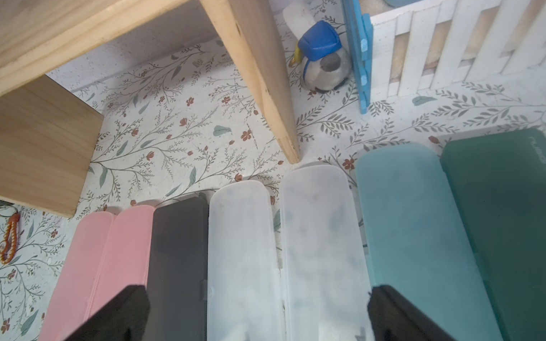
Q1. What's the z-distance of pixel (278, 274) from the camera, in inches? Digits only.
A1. 9.9

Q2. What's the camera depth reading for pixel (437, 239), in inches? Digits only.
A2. 8.7

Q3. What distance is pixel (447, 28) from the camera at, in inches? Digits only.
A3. 8.6

